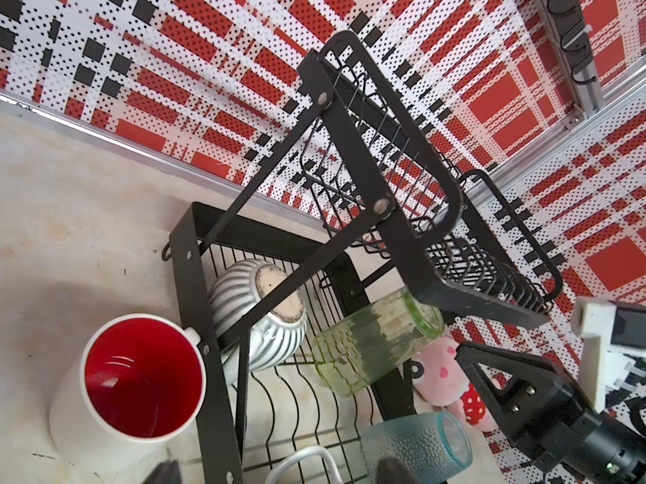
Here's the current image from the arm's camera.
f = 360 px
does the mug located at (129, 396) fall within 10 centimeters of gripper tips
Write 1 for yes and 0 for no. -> 0
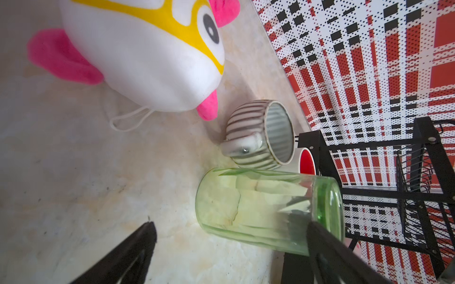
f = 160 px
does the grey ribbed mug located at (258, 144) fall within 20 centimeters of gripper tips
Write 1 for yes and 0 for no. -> 1
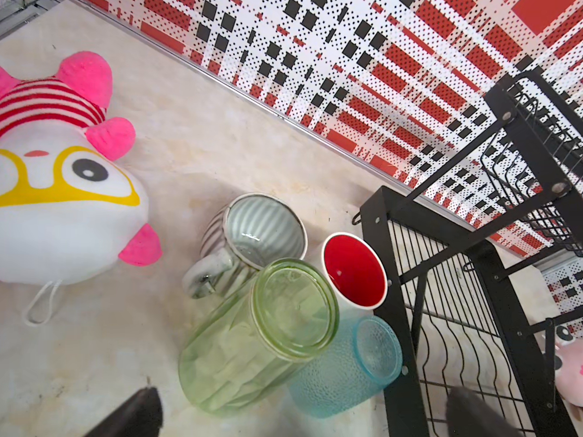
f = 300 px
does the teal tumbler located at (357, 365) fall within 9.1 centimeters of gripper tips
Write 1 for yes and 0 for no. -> 0
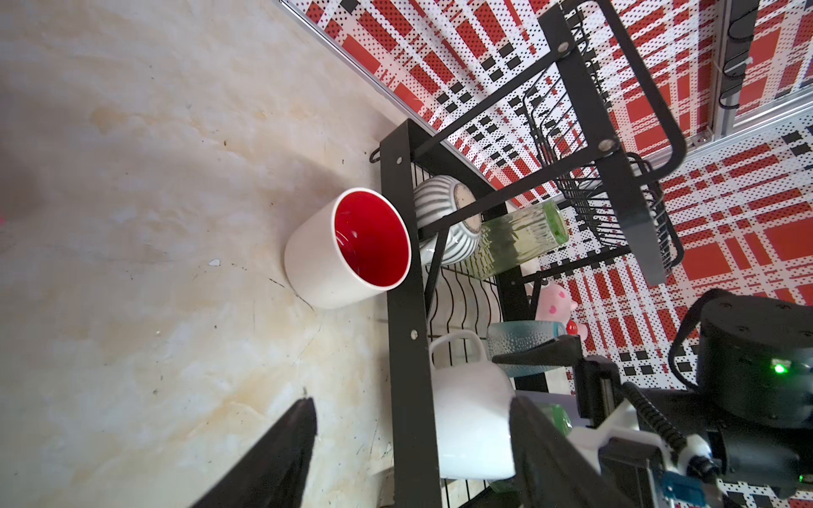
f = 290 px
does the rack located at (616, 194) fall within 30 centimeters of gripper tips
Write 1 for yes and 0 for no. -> 1
